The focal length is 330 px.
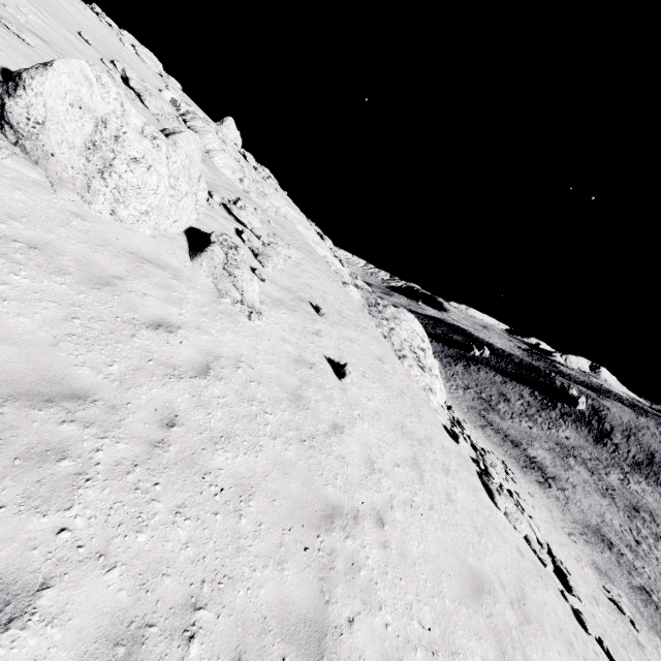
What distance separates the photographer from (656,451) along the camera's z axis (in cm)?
6059

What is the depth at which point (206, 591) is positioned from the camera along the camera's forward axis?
3.40m

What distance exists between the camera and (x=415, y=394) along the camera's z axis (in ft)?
49.8

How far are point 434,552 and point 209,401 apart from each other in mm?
5431

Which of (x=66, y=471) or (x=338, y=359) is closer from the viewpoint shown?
(x=66, y=471)

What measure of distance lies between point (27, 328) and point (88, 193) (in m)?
3.97

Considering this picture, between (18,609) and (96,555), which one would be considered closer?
(18,609)

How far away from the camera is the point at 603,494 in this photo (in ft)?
143

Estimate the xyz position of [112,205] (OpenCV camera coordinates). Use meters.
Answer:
(-4.67, -2.68, 7.06)

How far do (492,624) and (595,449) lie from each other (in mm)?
68974

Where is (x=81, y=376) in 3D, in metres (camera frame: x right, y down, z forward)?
(-3.17, 0.58, 4.20)

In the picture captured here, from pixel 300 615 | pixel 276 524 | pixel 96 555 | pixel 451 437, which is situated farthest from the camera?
pixel 451 437

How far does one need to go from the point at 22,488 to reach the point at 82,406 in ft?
3.51

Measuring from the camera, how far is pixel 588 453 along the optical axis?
5541 centimetres

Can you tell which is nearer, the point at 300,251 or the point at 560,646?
the point at 560,646

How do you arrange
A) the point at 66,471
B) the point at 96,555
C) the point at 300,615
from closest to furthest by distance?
the point at 96,555 → the point at 66,471 → the point at 300,615

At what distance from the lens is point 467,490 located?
11.1 m

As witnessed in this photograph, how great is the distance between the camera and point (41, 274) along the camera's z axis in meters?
4.91

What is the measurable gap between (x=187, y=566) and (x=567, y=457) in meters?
63.5

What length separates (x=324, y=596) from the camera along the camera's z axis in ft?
13.9

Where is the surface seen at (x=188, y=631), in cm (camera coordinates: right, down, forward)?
(-132, 279, 306)

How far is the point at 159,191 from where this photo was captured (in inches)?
292

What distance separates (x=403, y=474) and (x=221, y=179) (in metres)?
16.3
